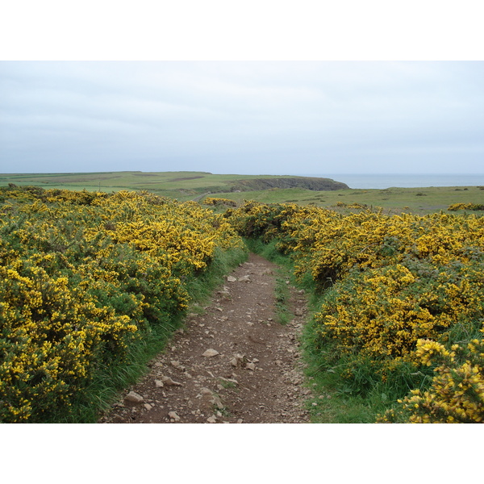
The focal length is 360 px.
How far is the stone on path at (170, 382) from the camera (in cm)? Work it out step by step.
Opposite edges: (162, 378), (181, 385)
True size ≈ 30.5 cm
Apparent size = √((181 − 162)² + (385 − 378)²) = 20 px
Distance = focal length × true size ÷ apparent size = 360 × 30.5 ÷ 20 = 549.0 cm
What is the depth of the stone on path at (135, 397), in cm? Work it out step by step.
Opposite edges: (126, 394), (144, 402)
True size ≈ 25.1 cm
Apparent size = √((144 − 126)² + (402 − 394)²) = 20 px
Distance = focal length × true size ÷ apparent size = 360 × 25.1 ÷ 20 = 451.8 cm
